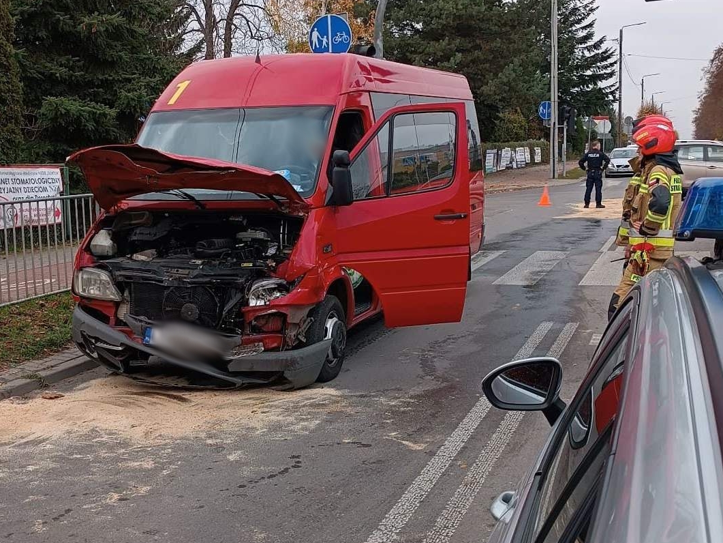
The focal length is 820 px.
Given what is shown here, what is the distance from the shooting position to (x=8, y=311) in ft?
28.5

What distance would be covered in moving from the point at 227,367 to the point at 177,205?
56.9 inches

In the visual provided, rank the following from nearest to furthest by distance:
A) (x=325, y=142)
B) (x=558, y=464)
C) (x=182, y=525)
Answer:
(x=558, y=464) < (x=182, y=525) < (x=325, y=142)

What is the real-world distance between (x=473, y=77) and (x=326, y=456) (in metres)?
41.8

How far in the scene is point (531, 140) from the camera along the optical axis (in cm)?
5298

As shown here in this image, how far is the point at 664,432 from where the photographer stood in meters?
1.17

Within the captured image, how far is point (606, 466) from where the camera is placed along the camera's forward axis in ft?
4.32

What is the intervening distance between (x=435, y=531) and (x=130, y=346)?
313cm

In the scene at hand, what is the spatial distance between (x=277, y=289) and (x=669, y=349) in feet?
15.5

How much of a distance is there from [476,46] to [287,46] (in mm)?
18754

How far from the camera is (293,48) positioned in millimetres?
27378

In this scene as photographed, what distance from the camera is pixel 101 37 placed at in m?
19.3

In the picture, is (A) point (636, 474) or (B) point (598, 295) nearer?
(A) point (636, 474)

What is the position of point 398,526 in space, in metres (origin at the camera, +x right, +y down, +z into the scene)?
(0.18, 1.24, 4.05)

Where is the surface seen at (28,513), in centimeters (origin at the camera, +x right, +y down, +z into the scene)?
(-171, 124, 428)

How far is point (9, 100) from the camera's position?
16701 millimetres

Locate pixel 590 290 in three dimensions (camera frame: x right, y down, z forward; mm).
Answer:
(2892, 234, 10366)

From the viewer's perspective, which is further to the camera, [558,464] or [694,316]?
[558,464]

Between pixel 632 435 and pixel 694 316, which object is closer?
pixel 632 435

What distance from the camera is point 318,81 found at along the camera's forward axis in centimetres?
721

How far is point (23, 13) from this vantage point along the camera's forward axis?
61.6 ft

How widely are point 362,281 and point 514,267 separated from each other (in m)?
5.33

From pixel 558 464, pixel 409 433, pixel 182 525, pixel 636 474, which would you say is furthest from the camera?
pixel 409 433
